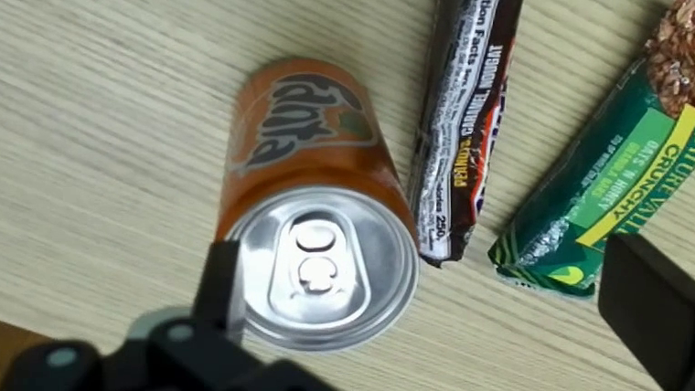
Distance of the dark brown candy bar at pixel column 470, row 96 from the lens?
In this image, the depth of the dark brown candy bar at pixel column 470, row 96 is roughly 242 mm.

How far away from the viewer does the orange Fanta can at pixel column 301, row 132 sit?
From where the picture was taken, the orange Fanta can at pixel column 301, row 132 is about 193 mm away.

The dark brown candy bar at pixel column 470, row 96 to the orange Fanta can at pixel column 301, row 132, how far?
The distance from the dark brown candy bar at pixel column 470, row 96 to the orange Fanta can at pixel column 301, row 132 is 76 mm.

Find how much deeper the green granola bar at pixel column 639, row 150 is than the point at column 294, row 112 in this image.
The distance from the camera to the green granola bar at pixel column 639, row 150 minus the distance to the point at column 294, row 112 comes out to 53 mm.

